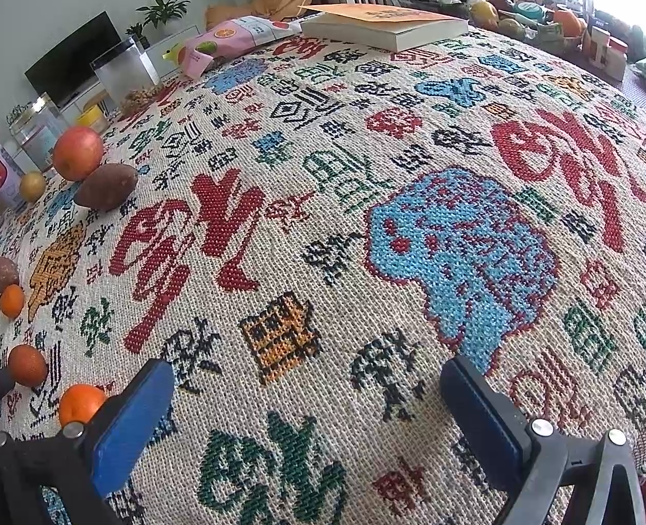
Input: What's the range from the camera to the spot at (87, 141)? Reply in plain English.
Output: The z-distance from the camera to the spot at (87, 141) is 27.5 centimeters.
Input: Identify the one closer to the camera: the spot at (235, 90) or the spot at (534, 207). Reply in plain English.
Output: For the spot at (235, 90) versus the spot at (534, 207), closer to the camera is the spot at (534, 207).
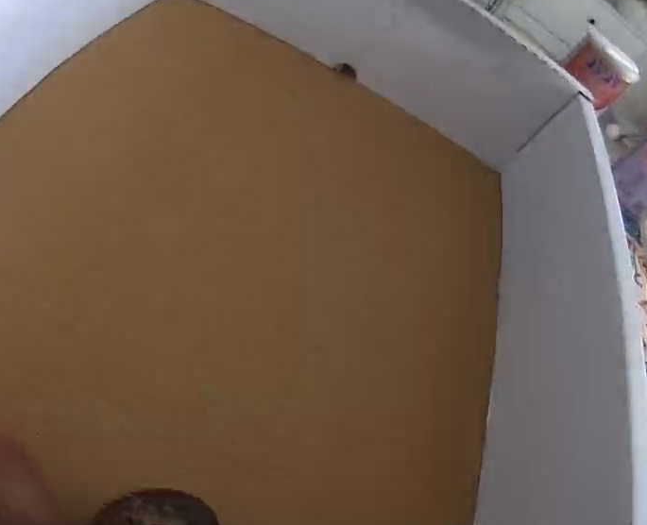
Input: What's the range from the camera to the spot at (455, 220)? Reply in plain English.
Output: The z-distance from the camera to the spot at (455, 220) is 38.0 centimeters.
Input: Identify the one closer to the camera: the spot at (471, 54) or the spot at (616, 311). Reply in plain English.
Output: For the spot at (471, 54) versus the spot at (616, 311), closer to the camera is the spot at (616, 311).
